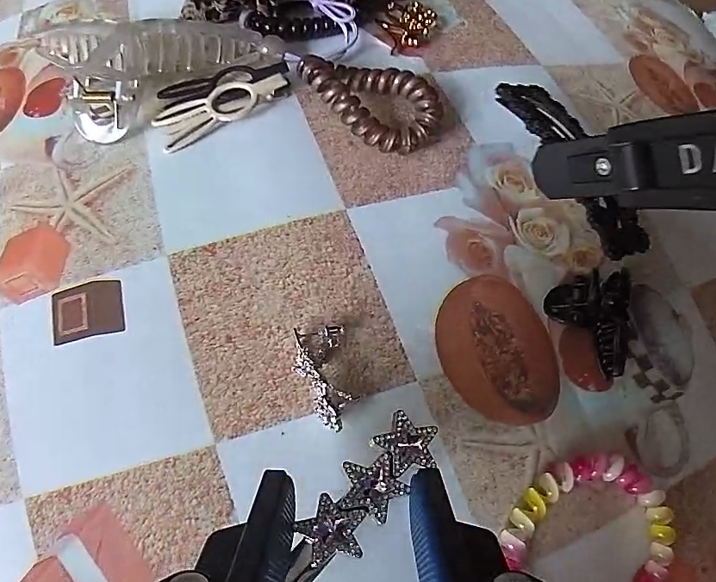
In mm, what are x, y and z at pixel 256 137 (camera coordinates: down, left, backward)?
(-60, 39, -198)

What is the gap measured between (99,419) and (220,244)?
70 millimetres

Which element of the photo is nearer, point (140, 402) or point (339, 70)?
point (140, 402)

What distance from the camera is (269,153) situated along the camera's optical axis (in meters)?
0.20

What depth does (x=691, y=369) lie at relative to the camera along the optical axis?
17.6cm

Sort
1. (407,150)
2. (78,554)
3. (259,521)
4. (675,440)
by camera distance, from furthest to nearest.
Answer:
(407,150) → (675,440) → (78,554) → (259,521)

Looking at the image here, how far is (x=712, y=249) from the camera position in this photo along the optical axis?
0.674 feet

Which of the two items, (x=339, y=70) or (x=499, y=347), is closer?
(x=499, y=347)

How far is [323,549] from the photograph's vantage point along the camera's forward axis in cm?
13.2

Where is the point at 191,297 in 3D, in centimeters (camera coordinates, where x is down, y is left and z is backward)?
(0.1, 5.3, -16.5)

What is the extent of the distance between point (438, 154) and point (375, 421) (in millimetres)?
109

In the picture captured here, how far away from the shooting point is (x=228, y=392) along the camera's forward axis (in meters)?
0.15

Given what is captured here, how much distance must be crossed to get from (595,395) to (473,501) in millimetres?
58

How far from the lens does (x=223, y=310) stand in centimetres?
16.4

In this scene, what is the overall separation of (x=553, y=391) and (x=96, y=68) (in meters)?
0.21

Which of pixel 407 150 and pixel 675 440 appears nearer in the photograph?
pixel 675 440

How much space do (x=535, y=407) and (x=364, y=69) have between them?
148 mm

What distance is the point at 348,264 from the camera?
177 millimetres

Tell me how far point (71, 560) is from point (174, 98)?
0.17 m

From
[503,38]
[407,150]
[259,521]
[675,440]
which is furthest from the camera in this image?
[503,38]

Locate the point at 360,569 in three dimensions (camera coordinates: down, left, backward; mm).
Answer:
(77, -1, -133)

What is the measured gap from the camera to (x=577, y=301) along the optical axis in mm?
169

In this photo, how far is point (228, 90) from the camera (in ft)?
0.66
